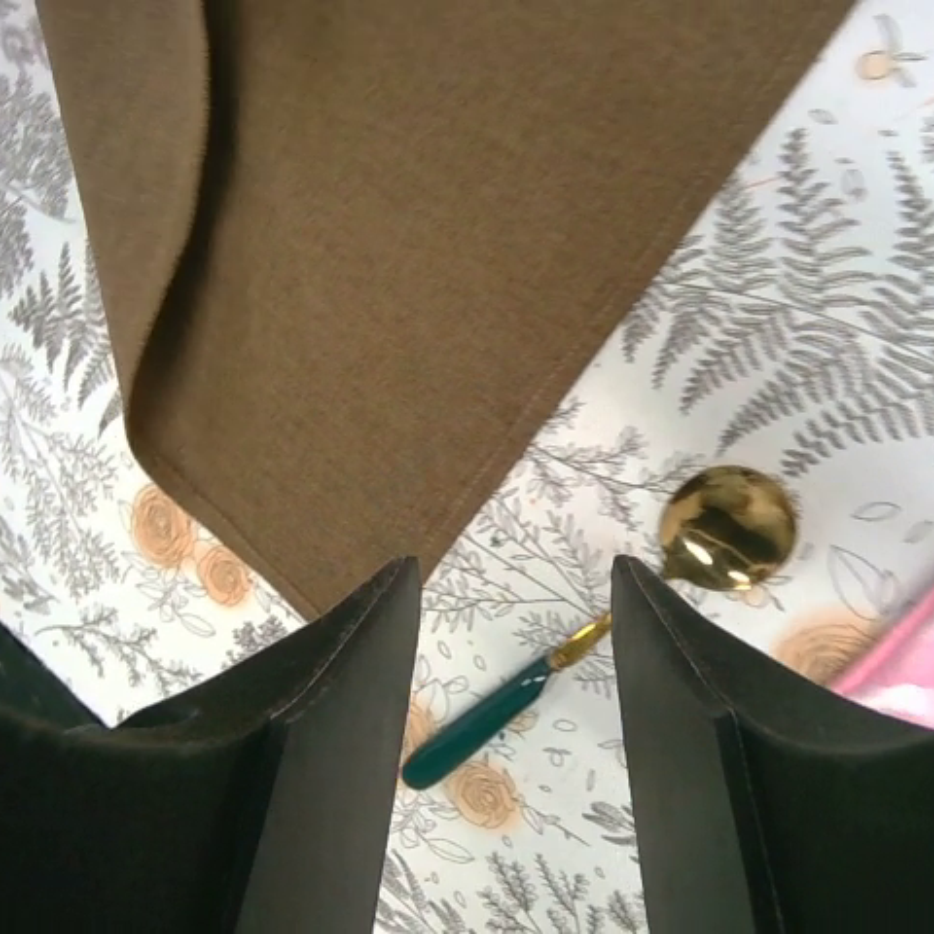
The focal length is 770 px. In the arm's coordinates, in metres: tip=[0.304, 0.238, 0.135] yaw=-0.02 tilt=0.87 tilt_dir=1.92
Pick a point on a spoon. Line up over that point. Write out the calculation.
Spoon: pixel (728, 524)
Spot straight below the gripper: (655, 508)
Offset right in the image ~ 0.028 m
Offset up in the image ~ 0.000 m
Image right, in the arm's axes = (cos(yaw), sin(yaw)) = (cos(-0.02), sin(-0.02)) = (1.000, -0.020)
Image up, in the arm's axes = (-sin(yaw), cos(yaw)) = (0.020, 1.000)
Move = offset right * image right + offset up * image up = 0.028 * (1.000, -0.020) + 0.000 * (0.020, 1.000) = (0.028, -0.001) m
Target = tip + move = (0.304, 0.238) + (0.028, -0.001) = (0.332, 0.237) m
Length of the move = sqrt(0.028**2 + (-0.001)**2) = 0.028 m
Lined up before moving (within 0.02 m)? 0.028 >= 0.02, so no
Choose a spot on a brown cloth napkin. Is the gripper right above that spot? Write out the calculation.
Brown cloth napkin: pixel (378, 218)
Spot straight below the gripper: (655, 508)
Offset right in the image ~ -0.107 m
Offset up in the image ~ 0.105 m
Image right, in the arm's axes = (cos(yaw), sin(yaw)) = (cos(-0.02), sin(-0.02)) = (1.000, -0.020)
Image up, in the arm's axes = (-sin(yaw), cos(yaw)) = (0.020, 1.000)
Move = offset right * image right + offset up * image up = -0.107 * (1.000, -0.020) + 0.105 * (0.020, 1.000) = (-0.105, 0.107) m
Target = tip + move = (0.304, 0.238) + (-0.105, 0.107) = (0.199, 0.345) m
Length of the move = sqrt((-0.105)**2 + 0.107**2) = 0.150 m
Lined up (within 0.02 m)? 0.150 >= 0.02, so no
